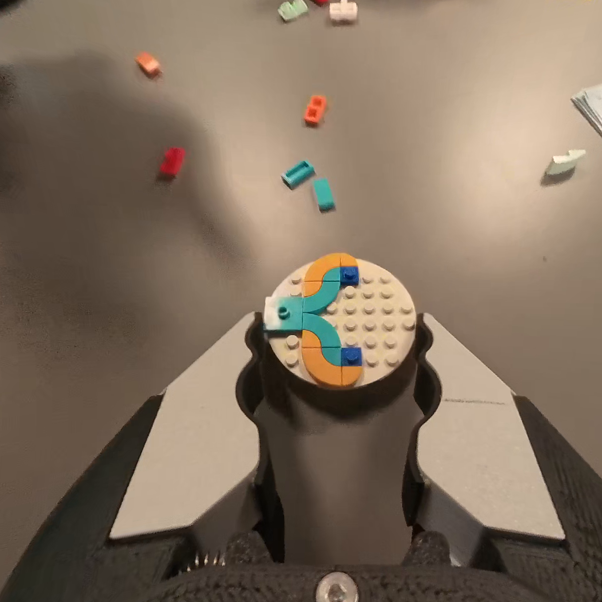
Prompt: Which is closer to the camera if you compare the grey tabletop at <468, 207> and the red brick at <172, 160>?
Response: the grey tabletop

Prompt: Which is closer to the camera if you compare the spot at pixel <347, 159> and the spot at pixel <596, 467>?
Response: the spot at pixel <596, 467>

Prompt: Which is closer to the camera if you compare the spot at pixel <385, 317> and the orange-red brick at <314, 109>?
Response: the spot at pixel <385, 317>

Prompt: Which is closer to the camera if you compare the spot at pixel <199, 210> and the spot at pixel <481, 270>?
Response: the spot at pixel <481, 270>

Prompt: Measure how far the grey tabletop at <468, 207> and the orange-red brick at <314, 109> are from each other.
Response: approximately 3.9 inches

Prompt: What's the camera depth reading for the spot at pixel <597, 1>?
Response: approximately 8.9 inches

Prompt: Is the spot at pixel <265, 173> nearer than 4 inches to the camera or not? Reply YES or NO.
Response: NO

